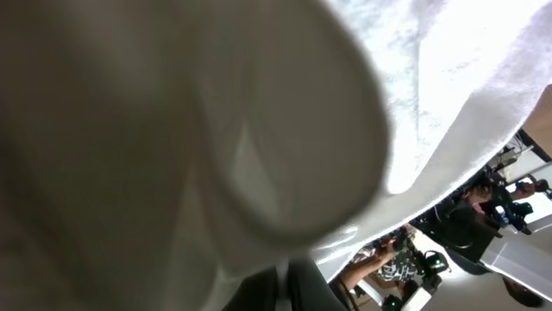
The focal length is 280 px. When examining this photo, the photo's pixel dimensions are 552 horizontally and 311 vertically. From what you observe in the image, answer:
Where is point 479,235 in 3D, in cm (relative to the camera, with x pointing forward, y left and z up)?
(45.2, -32.7, -12.9)

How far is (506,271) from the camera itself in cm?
42.8

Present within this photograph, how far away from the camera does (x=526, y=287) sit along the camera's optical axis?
429mm

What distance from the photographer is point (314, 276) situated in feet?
0.223

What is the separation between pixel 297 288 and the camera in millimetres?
64

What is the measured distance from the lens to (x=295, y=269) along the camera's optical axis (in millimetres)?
72

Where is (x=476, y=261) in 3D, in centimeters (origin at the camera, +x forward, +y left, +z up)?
(45.0, -32.2, -17.1)

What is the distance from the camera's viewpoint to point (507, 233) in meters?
0.441

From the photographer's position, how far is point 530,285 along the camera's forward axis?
0.413m

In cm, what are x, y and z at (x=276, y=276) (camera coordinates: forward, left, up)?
(7.1, 0.1, -3.1)

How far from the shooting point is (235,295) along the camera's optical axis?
0.198 ft

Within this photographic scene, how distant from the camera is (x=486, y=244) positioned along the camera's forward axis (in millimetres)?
445
